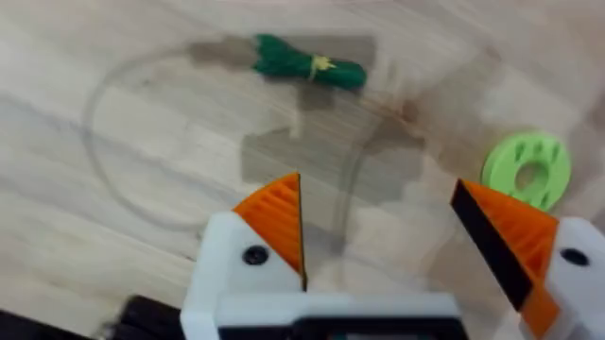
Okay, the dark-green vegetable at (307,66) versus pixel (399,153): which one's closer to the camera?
The dark-green vegetable at (307,66) is the nearer one.
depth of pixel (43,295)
It's 36.0 centimeters away.
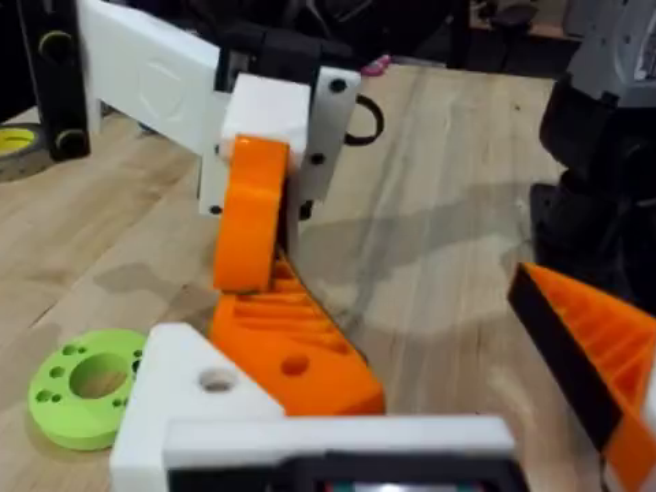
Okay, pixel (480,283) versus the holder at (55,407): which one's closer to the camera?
The holder at (55,407) is the nearer one.
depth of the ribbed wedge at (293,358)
It's 14.7 centimeters away.
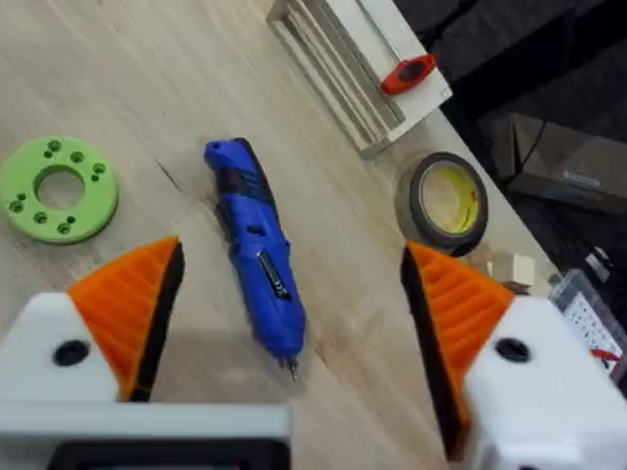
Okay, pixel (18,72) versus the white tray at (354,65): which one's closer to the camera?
Pixel (18,72) is the nearer one.
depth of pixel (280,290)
It's 41.2 centimeters away.
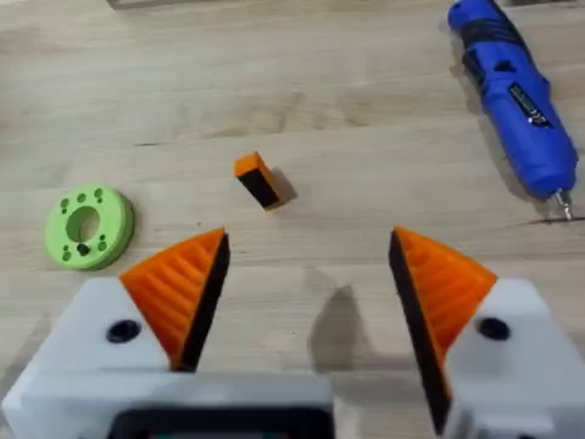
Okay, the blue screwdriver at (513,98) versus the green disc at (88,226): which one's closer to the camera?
The blue screwdriver is the nearer one.
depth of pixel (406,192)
It's 40.6 centimeters away.
